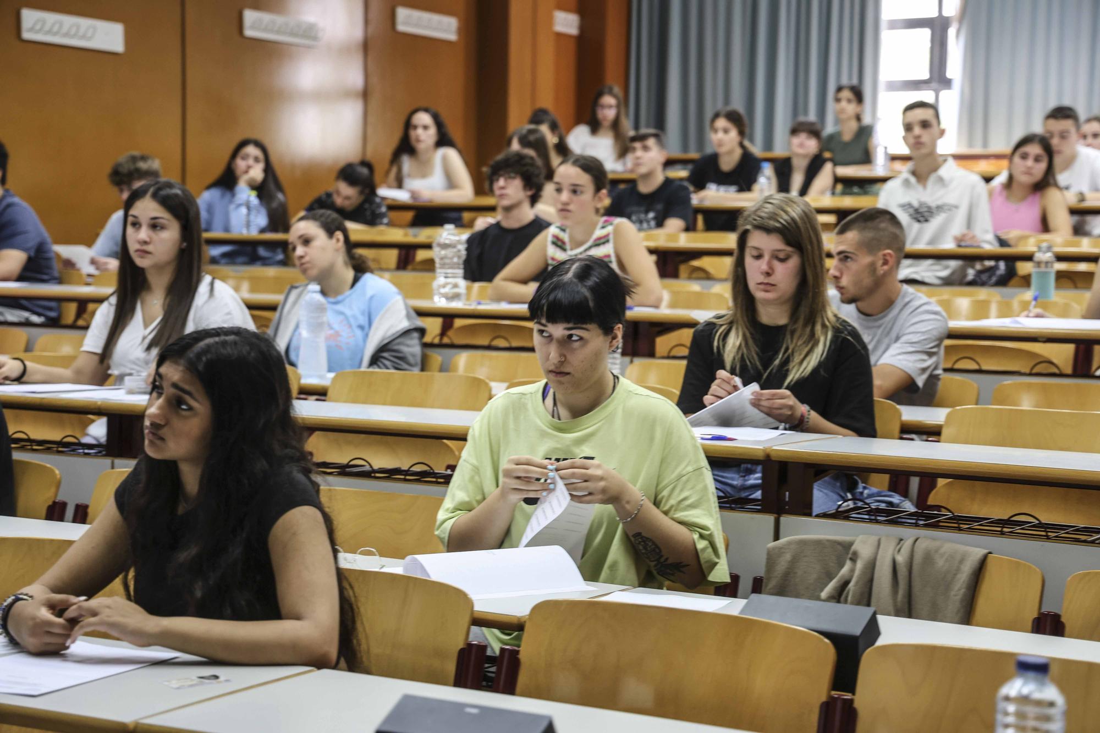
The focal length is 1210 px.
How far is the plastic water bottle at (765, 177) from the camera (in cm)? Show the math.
Edges: (762, 161), (762, 197)
True size ~ 24.6 cm
Apparent size = 197 - 161 = 36 px
Depth = focal length * true size / apparent size = 1210 * 24.6 / 36 = 826.8 cm
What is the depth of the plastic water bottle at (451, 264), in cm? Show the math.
Edges: (449, 224), (449, 304)
True size ~ 38.7 cm
Apparent size = 304 - 224 = 80 px
Depth = focal length * true size / apparent size = 1210 * 38.7 / 80 = 585.3 cm
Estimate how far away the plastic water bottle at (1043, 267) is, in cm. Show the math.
Edges: (1043, 242), (1043, 300)
True size ~ 24.2 cm
Apparent size = 300 - 242 = 58 px
Depth = focal length * true size / apparent size = 1210 * 24.2 / 58 = 504.9 cm
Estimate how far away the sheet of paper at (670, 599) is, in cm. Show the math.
Edges: (605, 595), (724, 606)
True size ~ 19.7 cm
Apparent size = sqrt((724 - 605)**2 + (606 - 595)**2) = 120 px
Depth = focal length * true size / apparent size = 1210 * 19.7 / 120 = 198.6 cm
